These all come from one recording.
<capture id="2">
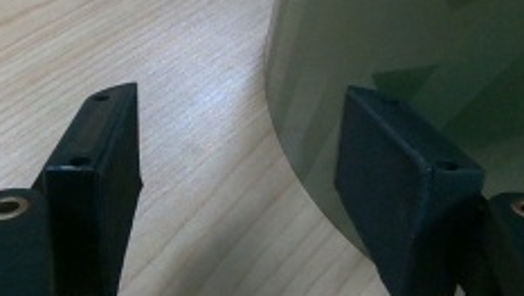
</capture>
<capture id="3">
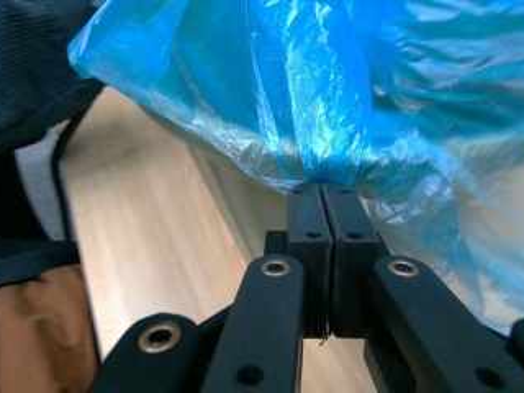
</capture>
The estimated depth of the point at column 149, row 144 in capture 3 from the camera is 42 centimetres.
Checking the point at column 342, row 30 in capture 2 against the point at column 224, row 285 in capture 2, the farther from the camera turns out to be the point at column 224, row 285 in capture 2.
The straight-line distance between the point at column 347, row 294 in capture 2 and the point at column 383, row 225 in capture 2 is 7 centimetres.
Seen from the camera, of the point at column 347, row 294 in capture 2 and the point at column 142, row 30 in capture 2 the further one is the point at column 142, row 30 in capture 2.
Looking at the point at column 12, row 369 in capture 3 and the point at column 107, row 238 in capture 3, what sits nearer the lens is the point at column 12, row 369 in capture 3.
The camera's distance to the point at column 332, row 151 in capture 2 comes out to 13 centimetres.
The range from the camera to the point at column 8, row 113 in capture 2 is 15 centimetres.
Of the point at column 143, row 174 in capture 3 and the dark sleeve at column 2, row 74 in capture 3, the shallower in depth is the dark sleeve at column 2, row 74 in capture 3.
